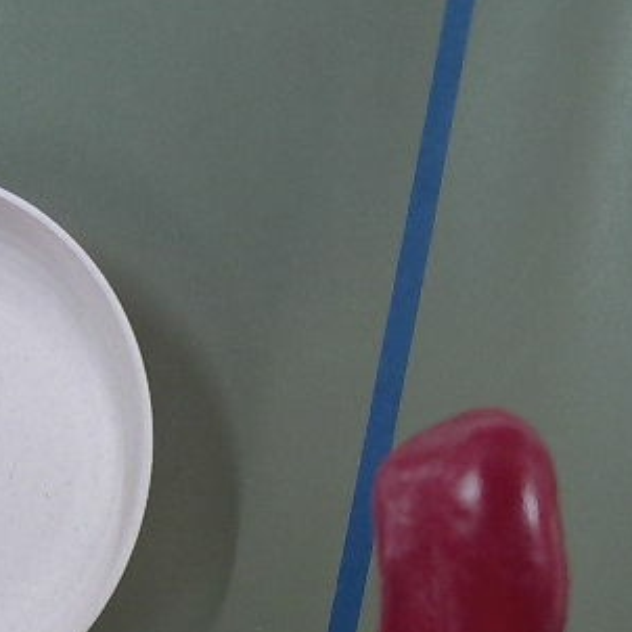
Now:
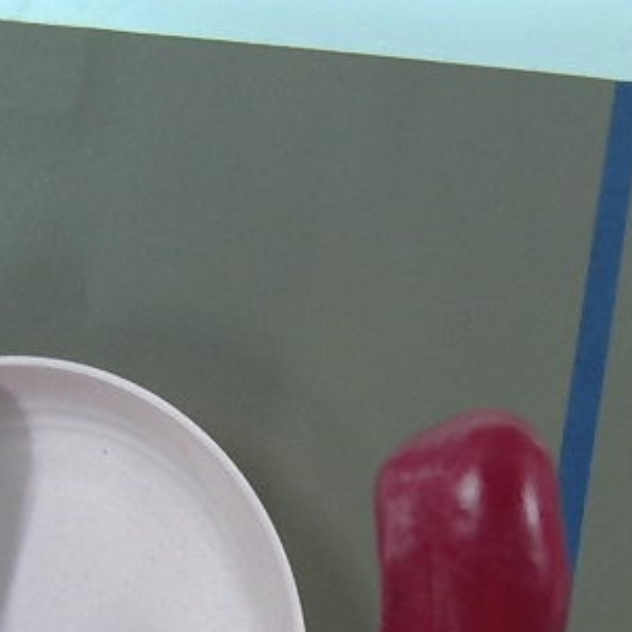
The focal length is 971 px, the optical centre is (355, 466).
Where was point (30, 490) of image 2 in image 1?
out of view
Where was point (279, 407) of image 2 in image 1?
[145, 224]
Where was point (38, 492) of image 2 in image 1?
out of view
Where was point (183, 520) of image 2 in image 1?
[52, 322]
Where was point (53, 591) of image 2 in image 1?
out of view
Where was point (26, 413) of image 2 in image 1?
out of view
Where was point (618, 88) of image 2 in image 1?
out of view
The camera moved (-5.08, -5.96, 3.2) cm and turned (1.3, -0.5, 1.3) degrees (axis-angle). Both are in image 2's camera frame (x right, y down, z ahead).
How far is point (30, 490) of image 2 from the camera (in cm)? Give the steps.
Same point in image 1: out of view, so can't triangulate
Depth by eye ≈ 33.5 cm
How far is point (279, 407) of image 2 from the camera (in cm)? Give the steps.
Same point in image 1: (145, 224)
Lens distortion: small
With the camera's turn undone = (145, 224) rotated by (-1.3, 0.5, -1.3) degrees = (150, 252)
Shift in y = 252 − 407 = -155 px
Pixels from centre = 252 − 466 = -214 px
Depth = (focal length × move down − pixels from centre × move ahead) ÷ shift = (971 × (-5.96) − (-214) × 3.2) ÷ (-155) = (-5787.16 − (-684.8)) ÷ (-155) = -5102.36 ÷ (-155) = 32.9 cm
